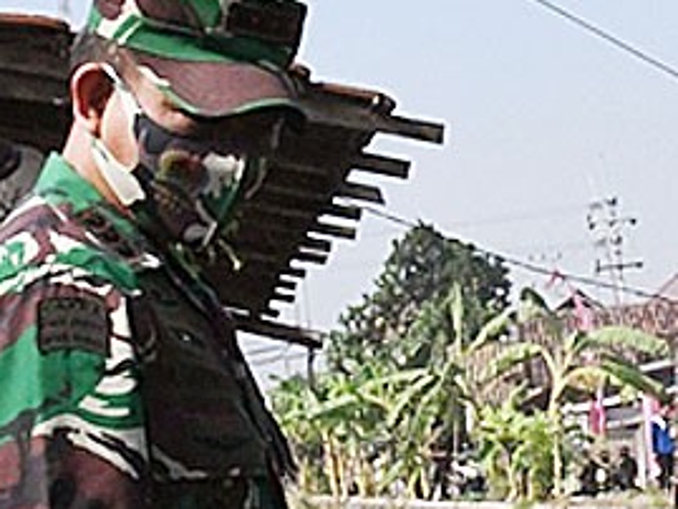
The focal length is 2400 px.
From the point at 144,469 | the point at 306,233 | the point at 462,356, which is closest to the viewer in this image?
the point at 144,469

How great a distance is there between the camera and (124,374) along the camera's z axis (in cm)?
227

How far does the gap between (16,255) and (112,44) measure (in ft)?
0.85

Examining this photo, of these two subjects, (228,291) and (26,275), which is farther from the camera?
(228,291)

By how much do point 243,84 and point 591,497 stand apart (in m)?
26.1

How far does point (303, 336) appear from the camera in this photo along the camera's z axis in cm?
1023

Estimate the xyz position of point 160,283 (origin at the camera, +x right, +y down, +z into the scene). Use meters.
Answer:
(-0.18, 0.03, 2.40)

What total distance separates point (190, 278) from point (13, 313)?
0.22 meters

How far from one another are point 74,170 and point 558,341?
27.3 meters

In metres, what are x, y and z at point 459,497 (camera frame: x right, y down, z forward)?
(1.60, 3.22, 31.75)

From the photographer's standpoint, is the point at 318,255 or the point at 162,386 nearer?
the point at 162,386

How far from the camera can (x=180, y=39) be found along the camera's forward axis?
96.9 inches

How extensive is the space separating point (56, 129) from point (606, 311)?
38.7m

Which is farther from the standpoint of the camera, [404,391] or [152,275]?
[404,391]

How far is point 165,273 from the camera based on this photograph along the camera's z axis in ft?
7.92

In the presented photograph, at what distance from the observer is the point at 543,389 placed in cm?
3555

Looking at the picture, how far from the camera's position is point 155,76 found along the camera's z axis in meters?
2.46

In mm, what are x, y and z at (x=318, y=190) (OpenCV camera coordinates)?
(-64, -204, 7632)

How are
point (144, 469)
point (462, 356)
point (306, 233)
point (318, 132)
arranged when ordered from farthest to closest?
point (462, 356) > point (306, 233) > point (318, 132) > point (144, 469)

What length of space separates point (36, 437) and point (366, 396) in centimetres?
3037

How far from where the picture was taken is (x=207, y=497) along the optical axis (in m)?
2.31

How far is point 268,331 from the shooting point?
32.4 ft

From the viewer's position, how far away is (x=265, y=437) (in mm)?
2424
